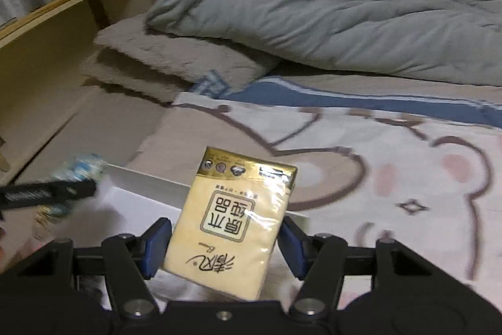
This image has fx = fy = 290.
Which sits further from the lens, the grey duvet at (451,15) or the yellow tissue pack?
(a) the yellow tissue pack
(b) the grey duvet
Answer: b
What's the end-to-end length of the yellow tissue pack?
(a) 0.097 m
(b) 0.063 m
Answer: b
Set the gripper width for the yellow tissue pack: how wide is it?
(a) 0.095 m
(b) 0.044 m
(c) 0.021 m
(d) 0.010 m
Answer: b
